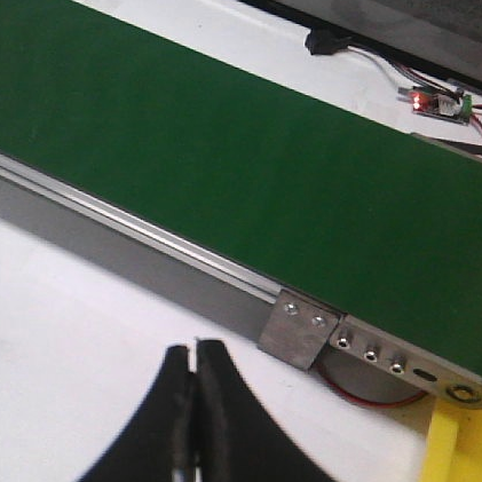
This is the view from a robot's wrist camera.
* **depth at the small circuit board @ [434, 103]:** 49.0 cm
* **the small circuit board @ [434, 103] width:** 2.6 cm
